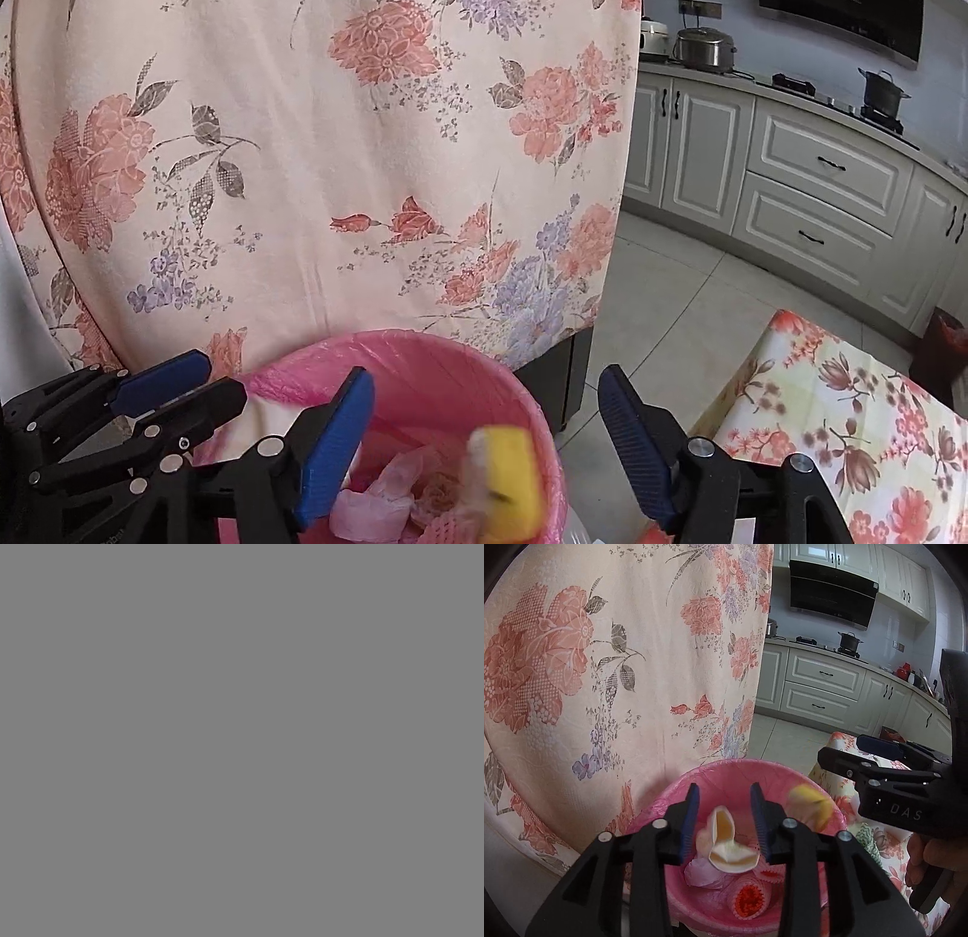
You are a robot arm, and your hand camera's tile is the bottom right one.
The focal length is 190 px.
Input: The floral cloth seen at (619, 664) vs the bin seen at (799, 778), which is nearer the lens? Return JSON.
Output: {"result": "floral cloth"}
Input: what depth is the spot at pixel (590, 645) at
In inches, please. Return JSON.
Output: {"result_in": 4.0}
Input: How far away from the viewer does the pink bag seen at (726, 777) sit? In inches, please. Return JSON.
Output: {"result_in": 11.3}
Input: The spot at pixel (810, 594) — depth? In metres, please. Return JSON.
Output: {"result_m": 1.293}
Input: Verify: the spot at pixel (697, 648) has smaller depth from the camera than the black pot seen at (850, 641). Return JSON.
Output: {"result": true}
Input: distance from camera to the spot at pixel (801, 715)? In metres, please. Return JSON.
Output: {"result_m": 1.700}
